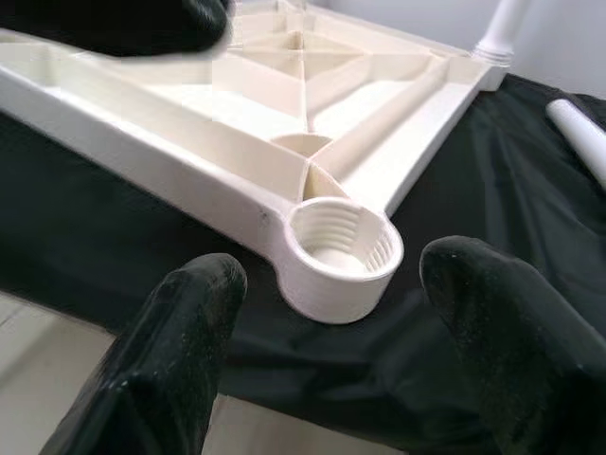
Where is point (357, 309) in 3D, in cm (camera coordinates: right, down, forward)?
(2.5, 4.0, 17.8)

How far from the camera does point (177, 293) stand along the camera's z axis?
71 millimetres

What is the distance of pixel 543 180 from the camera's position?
0.329 meters

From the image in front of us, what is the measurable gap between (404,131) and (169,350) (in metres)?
0.301

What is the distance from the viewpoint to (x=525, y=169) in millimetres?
345

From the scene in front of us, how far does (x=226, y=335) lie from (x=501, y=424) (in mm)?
60

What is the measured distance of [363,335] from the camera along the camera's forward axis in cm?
17.9

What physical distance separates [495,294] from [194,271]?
0.060 metres

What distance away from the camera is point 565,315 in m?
0.063

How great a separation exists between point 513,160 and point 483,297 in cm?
33.0

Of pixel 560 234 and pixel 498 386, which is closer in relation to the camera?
pixel 498 386

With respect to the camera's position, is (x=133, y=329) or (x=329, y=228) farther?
(x=329, y=228)

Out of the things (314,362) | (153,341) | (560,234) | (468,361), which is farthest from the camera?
(560,234)

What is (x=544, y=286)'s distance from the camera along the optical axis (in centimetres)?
6.9

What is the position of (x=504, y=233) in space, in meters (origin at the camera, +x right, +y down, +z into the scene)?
(0.137, 0.008, 0.260)

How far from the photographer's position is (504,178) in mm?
327

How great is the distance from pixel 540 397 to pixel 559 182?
0.328 metres

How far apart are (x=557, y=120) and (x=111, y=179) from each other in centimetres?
44.5

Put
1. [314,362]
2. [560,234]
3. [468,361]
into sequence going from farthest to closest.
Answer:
[560,234]
[314,362]
[468,361]

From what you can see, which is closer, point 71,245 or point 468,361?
point 468,361

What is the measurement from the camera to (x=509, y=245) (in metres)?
0.251

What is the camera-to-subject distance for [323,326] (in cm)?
18.0

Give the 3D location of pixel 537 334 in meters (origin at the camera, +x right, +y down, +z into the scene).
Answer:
(0.038, 0.018, 0.061)
